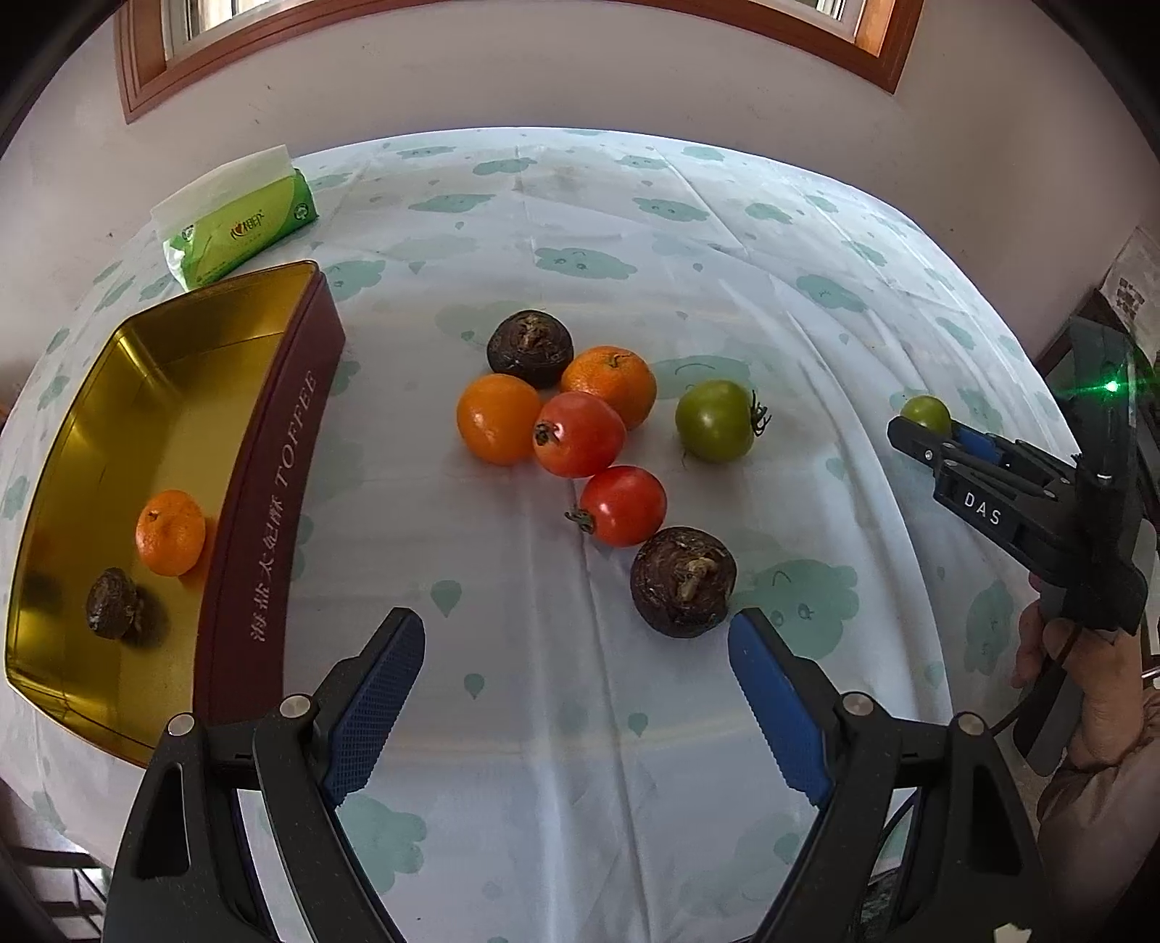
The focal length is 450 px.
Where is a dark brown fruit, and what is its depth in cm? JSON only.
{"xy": [682, 577], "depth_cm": 14.5}
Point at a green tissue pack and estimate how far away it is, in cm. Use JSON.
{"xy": [263, 188], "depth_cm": 23.2}
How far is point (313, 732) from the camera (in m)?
0.063
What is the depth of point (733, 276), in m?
0.277
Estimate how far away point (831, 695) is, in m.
0.072
